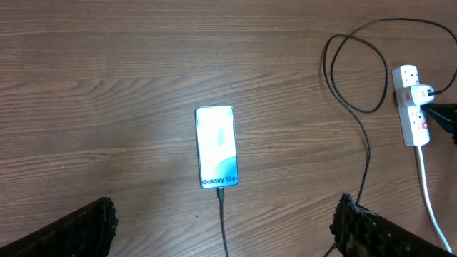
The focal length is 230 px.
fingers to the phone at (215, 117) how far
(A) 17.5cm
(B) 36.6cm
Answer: B
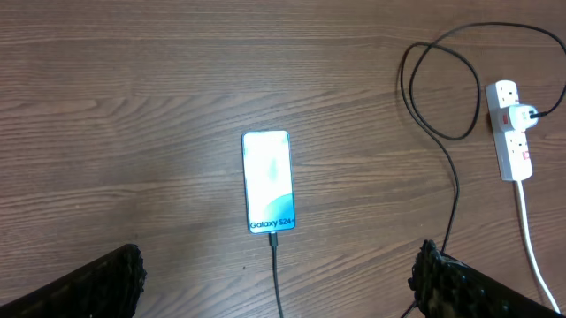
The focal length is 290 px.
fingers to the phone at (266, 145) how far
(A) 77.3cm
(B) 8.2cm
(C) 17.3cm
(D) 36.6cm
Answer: D
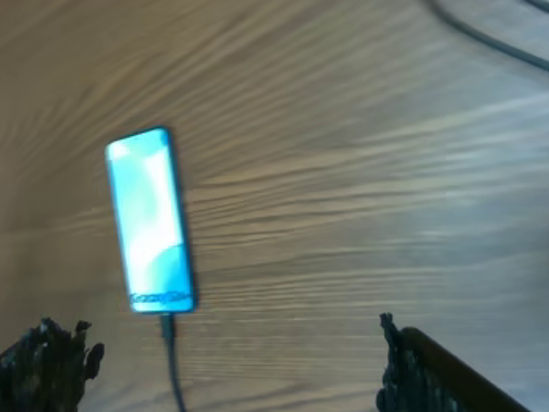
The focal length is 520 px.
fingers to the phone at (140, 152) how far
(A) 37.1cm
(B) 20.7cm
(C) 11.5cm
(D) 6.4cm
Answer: A
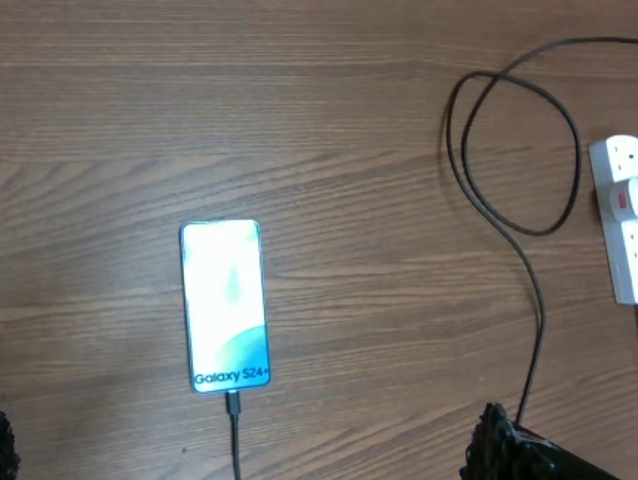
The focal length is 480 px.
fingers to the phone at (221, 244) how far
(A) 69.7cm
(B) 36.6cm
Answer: B
